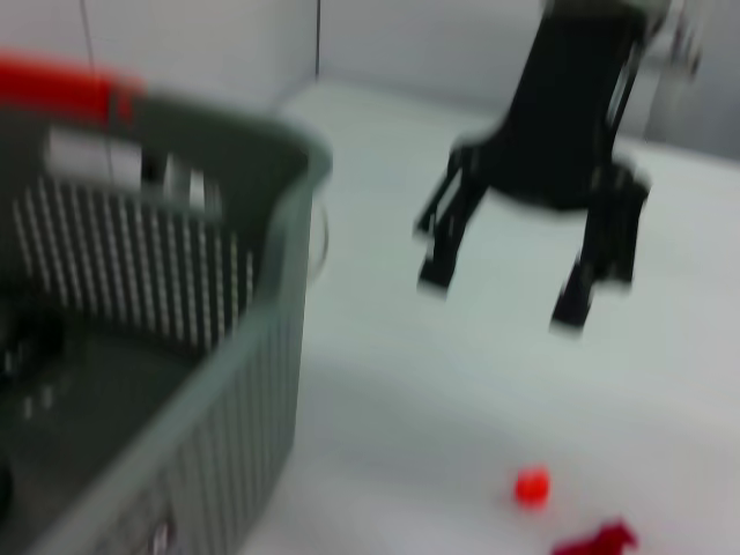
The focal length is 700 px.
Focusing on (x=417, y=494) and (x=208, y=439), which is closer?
(x=208, y=439)

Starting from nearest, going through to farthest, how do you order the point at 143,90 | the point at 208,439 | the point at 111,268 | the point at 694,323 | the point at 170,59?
the point at 208,439, the point at 143,90, the point at 111,268, the point at 694,323, the point at 170,59

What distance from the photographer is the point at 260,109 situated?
77.9cm

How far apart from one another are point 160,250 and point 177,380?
82 millimetres

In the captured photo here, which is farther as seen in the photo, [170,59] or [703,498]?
[170,59]

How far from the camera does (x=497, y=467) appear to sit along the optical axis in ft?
1.31

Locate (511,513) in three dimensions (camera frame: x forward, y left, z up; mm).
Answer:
(375, -79, -123)

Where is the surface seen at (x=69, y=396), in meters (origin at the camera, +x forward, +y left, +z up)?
(0.412, 0.169, -0.066)

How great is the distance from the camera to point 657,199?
653mm

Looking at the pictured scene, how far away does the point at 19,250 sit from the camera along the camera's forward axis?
431mm

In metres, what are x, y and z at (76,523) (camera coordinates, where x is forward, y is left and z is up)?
(0.185, 0.074, -0.063)

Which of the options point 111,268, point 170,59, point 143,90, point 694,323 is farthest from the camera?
point 170,59

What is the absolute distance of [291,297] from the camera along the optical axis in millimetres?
308

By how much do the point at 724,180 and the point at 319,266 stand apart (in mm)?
423

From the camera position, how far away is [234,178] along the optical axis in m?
0.35

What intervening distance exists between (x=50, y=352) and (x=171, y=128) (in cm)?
16.8

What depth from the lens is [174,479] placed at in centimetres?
24.7

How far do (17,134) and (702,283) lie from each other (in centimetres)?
48.7

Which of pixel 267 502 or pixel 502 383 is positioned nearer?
pixel 267 502

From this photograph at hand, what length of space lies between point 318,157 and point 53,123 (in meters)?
0.16

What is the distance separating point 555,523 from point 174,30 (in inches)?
19.23

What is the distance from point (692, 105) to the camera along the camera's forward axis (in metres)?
0.81

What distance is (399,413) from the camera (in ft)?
1.39
